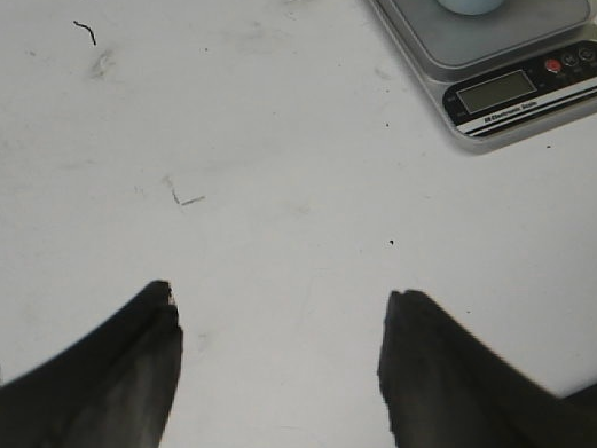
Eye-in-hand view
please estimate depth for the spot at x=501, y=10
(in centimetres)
41.9 cm
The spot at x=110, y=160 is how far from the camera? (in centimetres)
41.6 cm
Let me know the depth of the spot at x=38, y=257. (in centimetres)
38.4 cm
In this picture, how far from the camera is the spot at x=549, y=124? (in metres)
0.411 m
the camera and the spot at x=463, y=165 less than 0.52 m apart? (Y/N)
Y
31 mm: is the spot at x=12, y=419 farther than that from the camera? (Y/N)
Y
